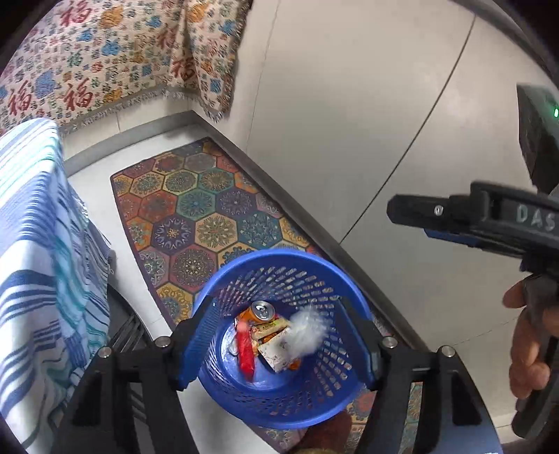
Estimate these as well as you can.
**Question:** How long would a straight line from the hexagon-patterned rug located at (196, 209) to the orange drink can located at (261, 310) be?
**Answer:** 15.0 inches.

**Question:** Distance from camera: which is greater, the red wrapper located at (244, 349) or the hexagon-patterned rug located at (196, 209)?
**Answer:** The hexagon-patterned rug.

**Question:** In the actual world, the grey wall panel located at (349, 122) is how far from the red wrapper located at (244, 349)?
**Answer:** 18.6 inches.

